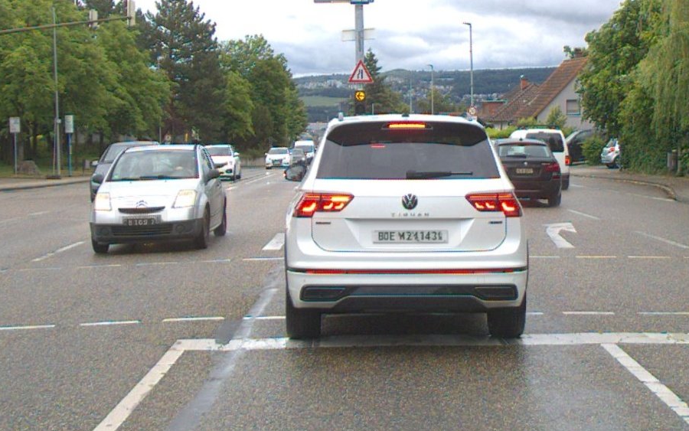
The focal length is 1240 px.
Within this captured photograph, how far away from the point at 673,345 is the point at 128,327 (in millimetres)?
4393

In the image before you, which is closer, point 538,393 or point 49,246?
point 538,393

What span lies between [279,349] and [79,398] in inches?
70.0

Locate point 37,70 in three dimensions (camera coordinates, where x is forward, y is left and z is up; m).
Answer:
(62.45, 15.39, 6.98)

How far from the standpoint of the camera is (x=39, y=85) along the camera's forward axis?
2481 inches

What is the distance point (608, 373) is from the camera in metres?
7.94

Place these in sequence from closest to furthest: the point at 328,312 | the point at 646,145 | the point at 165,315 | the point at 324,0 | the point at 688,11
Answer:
1. the point at 328,312
2. the point at 165,315
3. the point at 688,11
4. the point at 324,0
5. the point at 646,145

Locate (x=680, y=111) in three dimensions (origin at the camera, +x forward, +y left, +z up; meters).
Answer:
(39.00, -10.73, 3.16)

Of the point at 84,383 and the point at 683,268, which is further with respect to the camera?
the point at 683,268

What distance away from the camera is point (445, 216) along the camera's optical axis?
8579mm

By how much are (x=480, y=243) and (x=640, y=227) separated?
12701mm

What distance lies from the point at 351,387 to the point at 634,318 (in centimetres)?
357

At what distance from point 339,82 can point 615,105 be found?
16.3 meters

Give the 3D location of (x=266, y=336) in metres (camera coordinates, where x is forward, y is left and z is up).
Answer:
(9.63, 0.60, -0.88)

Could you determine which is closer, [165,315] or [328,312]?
[328,312]

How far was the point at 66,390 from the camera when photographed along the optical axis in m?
7.81

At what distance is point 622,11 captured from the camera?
52384mm

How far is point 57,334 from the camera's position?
10.3 m

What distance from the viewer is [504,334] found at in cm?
912

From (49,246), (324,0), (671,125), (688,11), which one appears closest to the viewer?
(49,246)

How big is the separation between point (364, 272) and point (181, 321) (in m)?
2.56

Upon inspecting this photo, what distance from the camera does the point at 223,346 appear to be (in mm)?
9259

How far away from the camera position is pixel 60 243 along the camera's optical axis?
67.8ft
